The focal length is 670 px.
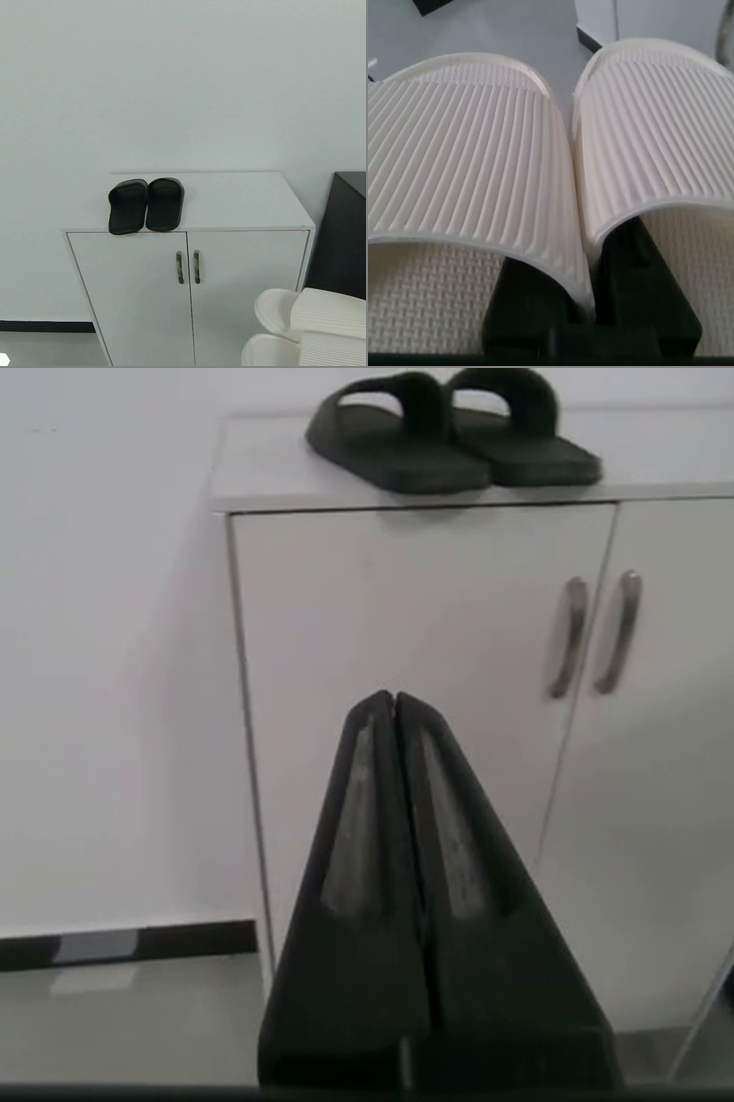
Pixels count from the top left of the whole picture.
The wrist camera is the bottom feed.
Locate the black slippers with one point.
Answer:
(456, 428)

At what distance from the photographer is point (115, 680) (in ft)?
2.121

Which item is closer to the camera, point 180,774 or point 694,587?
point 694,587

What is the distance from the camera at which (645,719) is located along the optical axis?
51.1cm

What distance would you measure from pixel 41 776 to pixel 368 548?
47.5 cm

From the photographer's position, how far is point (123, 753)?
69.5cm

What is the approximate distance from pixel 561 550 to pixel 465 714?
0.417 ft

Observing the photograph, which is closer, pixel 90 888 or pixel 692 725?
pixel 692 725

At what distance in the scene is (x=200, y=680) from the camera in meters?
0.665

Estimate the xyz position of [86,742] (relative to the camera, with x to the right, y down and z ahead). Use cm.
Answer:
(-29.1, 0.8, 67.8)

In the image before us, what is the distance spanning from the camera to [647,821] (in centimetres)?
55.0

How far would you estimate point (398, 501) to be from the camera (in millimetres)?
396

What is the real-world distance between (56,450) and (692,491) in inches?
18.66

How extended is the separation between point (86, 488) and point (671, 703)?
49.9 centimetres

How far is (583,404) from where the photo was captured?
586mm

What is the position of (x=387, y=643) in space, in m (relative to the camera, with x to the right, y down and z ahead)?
(0.014, -0.060, 0.447)

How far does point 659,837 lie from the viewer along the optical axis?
1.824 ft
